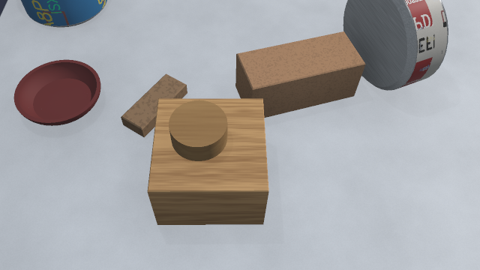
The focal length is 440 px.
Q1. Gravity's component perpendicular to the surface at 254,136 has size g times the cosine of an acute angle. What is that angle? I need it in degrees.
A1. 0°

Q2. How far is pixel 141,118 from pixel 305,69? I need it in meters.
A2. 0.124 meters

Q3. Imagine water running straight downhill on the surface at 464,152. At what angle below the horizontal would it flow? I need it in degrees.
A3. 0°

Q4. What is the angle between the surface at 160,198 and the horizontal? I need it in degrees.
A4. 90°

